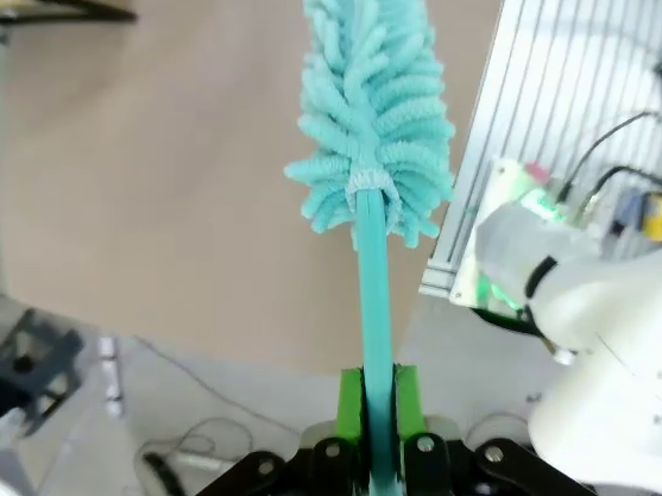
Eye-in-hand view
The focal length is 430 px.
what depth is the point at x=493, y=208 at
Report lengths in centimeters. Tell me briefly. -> Looking through the camera, the point at x=493, y=208 is about 61.8 cm away.
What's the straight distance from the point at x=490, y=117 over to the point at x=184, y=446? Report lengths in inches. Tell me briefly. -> As the crow flies, the point at x=490, y=117 to the point at x=184, y=446 is 73.9 in.
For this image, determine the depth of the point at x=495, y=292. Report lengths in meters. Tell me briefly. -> Relative to the camera, the point at x=495, y=292 sits at a depth of 0.652 m.
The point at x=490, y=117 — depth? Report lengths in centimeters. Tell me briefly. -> The distance between the lens and the point at x=490, y=117 is 58.0 cm.
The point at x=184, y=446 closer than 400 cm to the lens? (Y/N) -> Y
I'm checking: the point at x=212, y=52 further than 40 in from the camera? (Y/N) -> N
